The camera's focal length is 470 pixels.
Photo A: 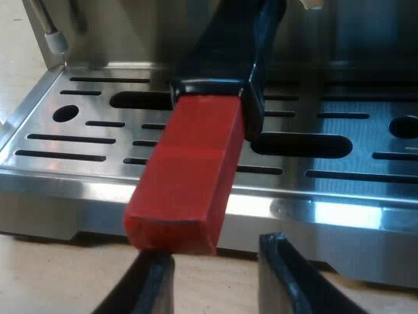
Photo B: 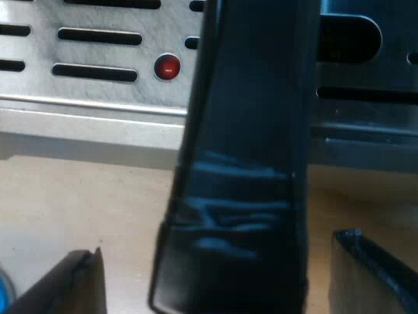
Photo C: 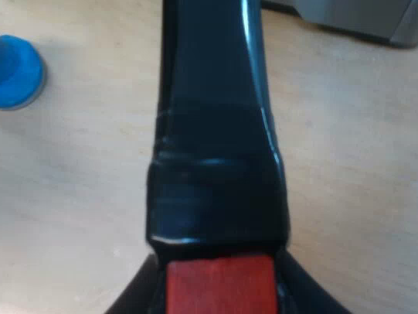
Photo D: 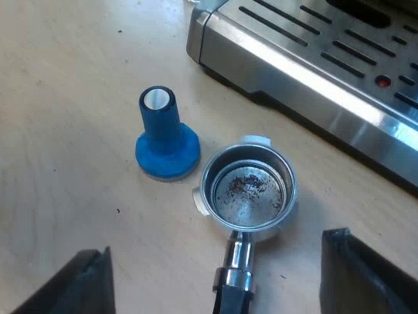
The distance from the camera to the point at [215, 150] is 38.1cm.
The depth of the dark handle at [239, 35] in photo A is 16.5cm.
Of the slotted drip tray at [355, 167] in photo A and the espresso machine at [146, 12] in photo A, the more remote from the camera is the espresso machine.
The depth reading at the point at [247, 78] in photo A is 14.4cm.
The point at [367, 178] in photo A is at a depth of 24.6cm.
